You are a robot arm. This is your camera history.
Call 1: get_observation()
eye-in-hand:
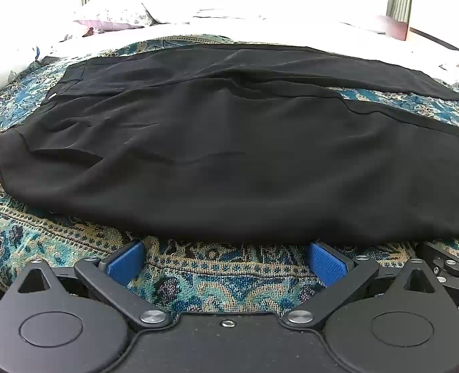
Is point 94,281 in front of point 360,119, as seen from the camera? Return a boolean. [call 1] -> True
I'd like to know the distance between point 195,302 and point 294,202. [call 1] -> ~9.4cm.
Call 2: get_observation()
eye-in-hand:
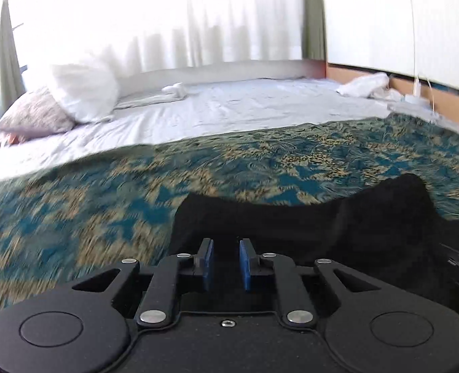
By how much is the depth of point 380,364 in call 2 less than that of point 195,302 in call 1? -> 9.4cm.
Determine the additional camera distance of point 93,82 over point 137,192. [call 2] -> ~55.6cm.
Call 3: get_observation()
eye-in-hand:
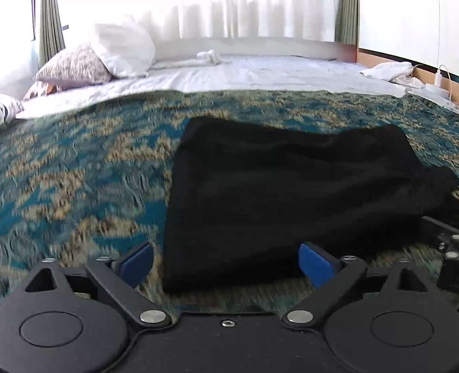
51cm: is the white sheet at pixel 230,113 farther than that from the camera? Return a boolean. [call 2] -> True
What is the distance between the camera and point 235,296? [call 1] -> ~13.4cm.
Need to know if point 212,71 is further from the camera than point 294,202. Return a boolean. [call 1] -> True
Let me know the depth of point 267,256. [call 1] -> ~15.3cm.
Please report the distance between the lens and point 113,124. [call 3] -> ~46.1cm.
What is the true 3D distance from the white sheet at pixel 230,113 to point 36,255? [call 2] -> ~72.0cm.
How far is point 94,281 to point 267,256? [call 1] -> ~10.7cm.
